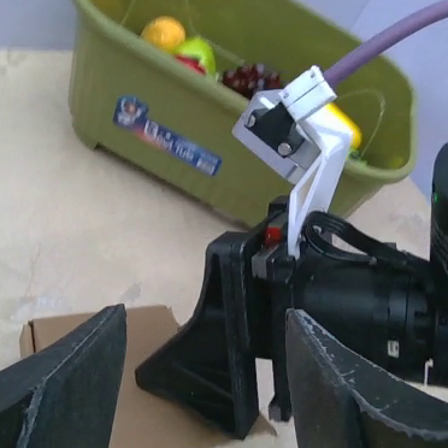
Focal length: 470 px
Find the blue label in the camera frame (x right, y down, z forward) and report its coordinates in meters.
(-0.101, -0.126, 0.473)
